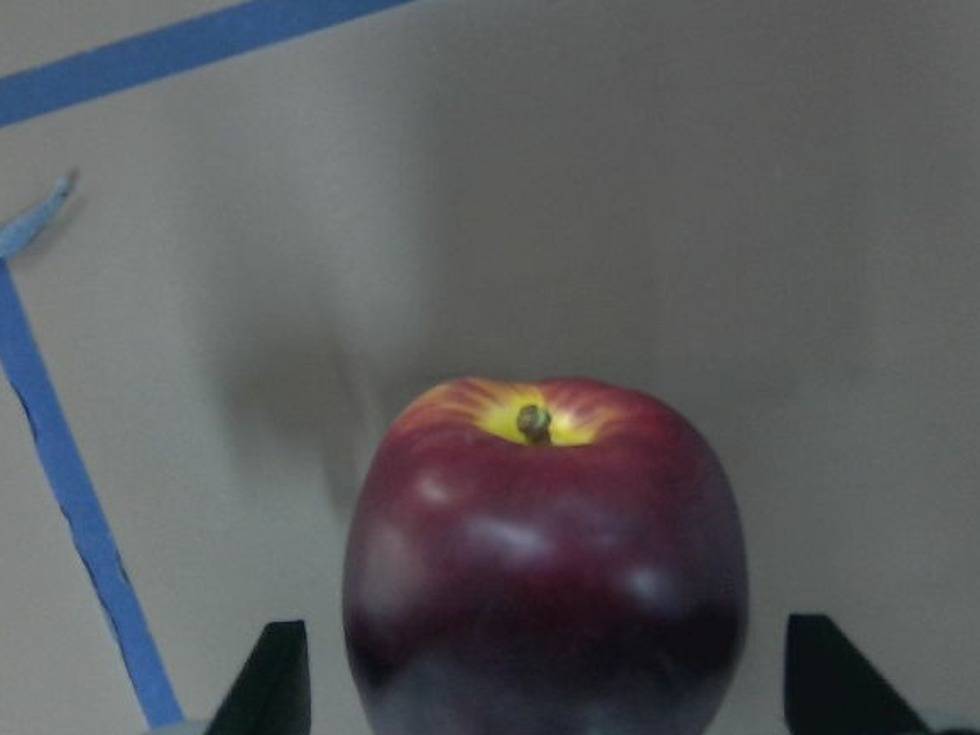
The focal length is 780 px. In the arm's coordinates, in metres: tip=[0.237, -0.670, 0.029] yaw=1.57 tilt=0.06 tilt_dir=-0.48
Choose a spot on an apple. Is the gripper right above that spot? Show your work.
Apple: at (546, 587)
Where the gripper would land: (541, 635)
Error right in the image ≈ 0.000 m
Error up in the image ≈ 0.025 m
Image right, in the arm's axes = (cos(yaw), sin(yaw)) = (cos(1.57), sin(1.57)) = (0.001, 1.000)
Image up, in the arm's axes = (-sin(yaw), cos(yaw)) = (-1.000, 0.001)
Move = error right × image right + error up × image up = 0.000 × (0.001, 1.000) + 0.025 × (-1.000, 0.001) = (-0.025, 0.000) m
Goal = tip + move = (0.237, -0.670) + (-0.025, 0.000) = (0.212, -0.670) m
Distance to move = √((-0.025)² + 0.000²) = 0.025 m
Lined up (within 0.02 m)? 0.025 ≥ 0.02, so no
